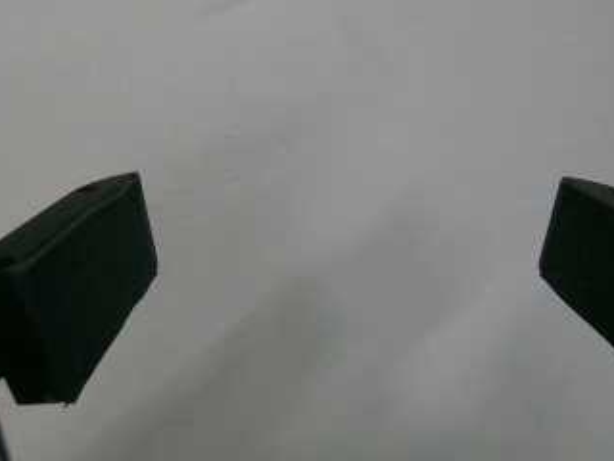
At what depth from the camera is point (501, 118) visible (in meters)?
0.19

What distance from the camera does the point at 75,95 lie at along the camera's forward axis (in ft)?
0.62

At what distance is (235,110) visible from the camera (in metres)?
0.19

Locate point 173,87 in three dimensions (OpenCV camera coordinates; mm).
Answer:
(-61, -65, 193)

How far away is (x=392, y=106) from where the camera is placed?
0.623ft

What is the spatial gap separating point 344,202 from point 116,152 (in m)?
0.10

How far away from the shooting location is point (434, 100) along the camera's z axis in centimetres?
19.2

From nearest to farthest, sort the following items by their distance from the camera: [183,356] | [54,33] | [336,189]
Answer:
[183,356] → [336,189] → [54,33]

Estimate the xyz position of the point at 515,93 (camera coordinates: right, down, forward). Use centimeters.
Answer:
(10.0, -6.6, 19.5)

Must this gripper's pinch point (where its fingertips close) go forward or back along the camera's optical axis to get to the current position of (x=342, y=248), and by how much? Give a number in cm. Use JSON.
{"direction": "forward", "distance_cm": 5.2}

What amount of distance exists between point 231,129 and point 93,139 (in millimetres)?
58

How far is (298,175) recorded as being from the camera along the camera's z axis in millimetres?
173

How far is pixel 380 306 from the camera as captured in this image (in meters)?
0.15

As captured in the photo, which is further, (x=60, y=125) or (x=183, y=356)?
(x=60, y=125)

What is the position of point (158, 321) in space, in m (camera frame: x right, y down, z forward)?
(-0.051, 0.032, 0.146)

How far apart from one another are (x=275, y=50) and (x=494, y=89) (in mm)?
107

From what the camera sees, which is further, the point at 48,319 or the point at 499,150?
the point at 499,150

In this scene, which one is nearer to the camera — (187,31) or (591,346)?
(591,346)

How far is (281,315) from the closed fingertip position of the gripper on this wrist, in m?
0.06

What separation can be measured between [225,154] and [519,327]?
0.13 m

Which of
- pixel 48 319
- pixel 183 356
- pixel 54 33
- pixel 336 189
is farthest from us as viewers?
pixel 54 33

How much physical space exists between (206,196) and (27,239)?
0.10m

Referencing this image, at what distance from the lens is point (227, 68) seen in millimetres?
198

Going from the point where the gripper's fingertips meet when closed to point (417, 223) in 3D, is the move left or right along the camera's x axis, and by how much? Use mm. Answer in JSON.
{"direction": "right", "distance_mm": 35}

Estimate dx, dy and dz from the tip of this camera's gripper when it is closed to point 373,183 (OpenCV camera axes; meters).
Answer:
(0.018, -0.015, 0.064)

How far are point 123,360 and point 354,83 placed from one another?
0.492ft

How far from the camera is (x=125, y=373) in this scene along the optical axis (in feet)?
0.46
